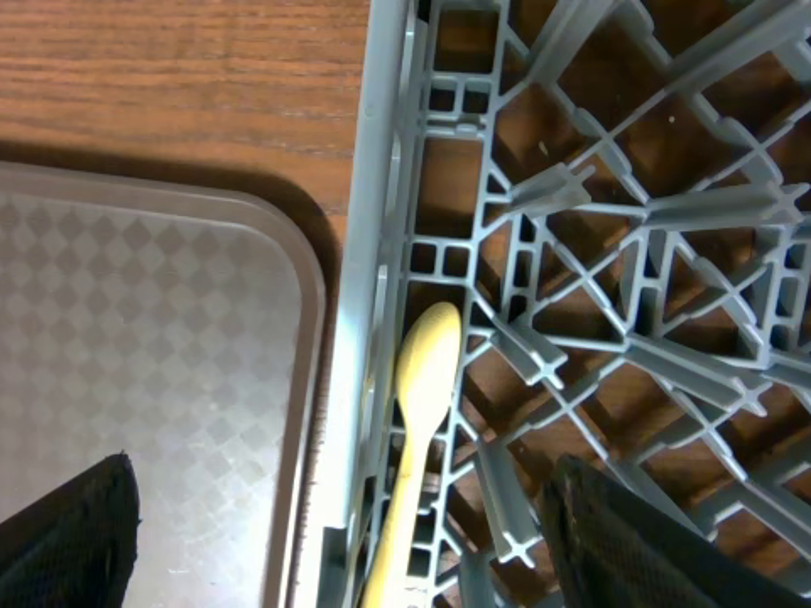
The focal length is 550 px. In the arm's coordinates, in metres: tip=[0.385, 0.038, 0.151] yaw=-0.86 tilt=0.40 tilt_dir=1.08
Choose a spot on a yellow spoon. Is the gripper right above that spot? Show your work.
Yellow spoon: pixel (428, 362)
Going straight down, the gripper lands at: (368, 410)
Error right in the picture ≈ 0.017 m
Error up in the picture ≈ 0.003 m
Picture right, in the arm's axes = (cos(yaw), sin(yaw)) = (cos(-0.86), sin(-0.86)) = (0.652, -0.758)
Picture up, in the arm's axes = (-sin(yaw), cos(yaw)) = (0.758, 0.652)
Move = error right × picture right + error up × picture up = 0.017 × (0.652, -0.758) + 0.003 × (0.758, 0.652) = (0.013, -0.011) m
New position = tip + move = (0.385, 0.038) + (0.013, -0.011) = (0.398, 0.027) m
Distance to move = √(0.013² + (-0.011)²) = 0.017 m
Lined up (within 0.02 m)? 0.017 < 0.02, so yes
